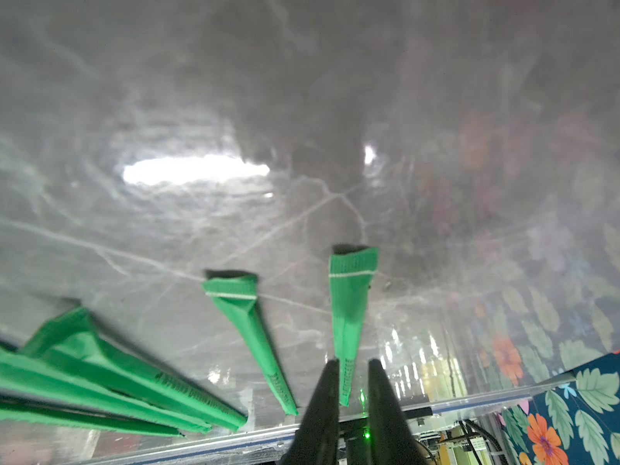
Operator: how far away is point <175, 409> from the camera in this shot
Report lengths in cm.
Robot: Around 17.5 cm
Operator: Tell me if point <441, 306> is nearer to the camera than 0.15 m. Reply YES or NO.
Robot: YES
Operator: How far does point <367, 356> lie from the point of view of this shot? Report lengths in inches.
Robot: Around 6.0 in
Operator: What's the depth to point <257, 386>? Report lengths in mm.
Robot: Around 180 mm
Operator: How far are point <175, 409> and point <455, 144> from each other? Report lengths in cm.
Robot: Around 20.4 cm
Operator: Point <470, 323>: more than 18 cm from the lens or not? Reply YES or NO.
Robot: NO
